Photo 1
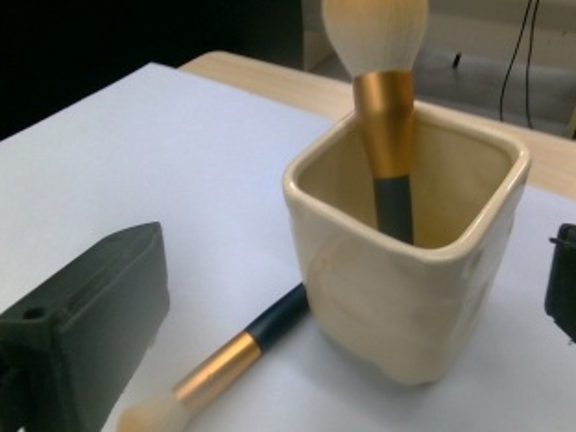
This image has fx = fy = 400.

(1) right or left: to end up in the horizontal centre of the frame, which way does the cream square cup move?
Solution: left
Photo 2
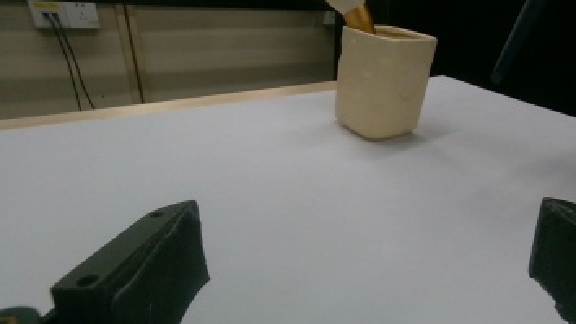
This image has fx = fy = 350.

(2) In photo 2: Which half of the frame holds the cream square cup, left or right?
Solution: right
